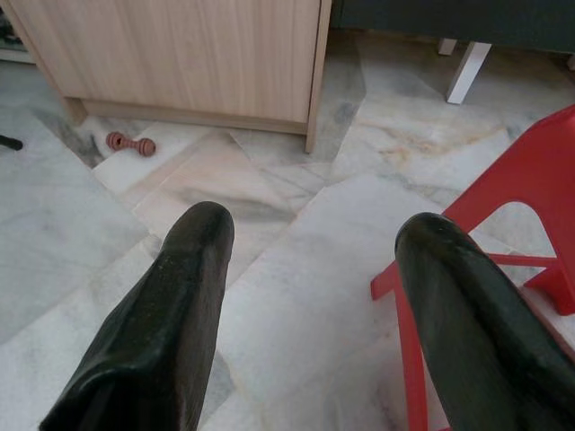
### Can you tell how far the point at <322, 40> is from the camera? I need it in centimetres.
About 62.4 centimetres.

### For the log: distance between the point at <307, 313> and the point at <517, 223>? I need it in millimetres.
Somewhere around 487 millimetres.

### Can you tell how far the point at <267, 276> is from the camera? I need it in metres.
I'd estimate 0.665 metres.

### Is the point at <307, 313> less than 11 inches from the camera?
No

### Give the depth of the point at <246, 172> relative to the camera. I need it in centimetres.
The point at <246, 172> sits about 80.7 centimetres away.

